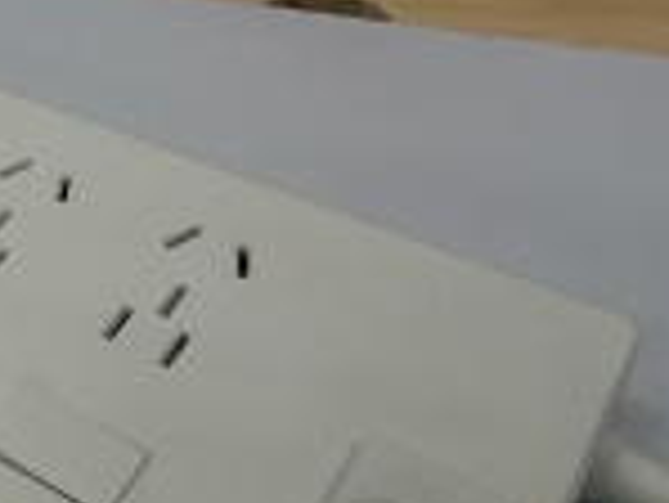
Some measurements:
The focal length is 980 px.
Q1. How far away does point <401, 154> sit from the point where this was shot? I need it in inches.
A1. I'd say 9.5 in.

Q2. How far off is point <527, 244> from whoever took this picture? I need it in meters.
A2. Point <527, 244> sits about 0.223 m away.

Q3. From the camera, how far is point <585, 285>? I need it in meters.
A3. The camera is 0.215 m from point <585, 285>.

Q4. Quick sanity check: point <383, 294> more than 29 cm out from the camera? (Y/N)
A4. N

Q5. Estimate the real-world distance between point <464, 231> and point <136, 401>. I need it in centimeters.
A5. About 9.2 cm, straight-line.

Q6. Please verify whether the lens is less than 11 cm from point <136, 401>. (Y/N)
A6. N

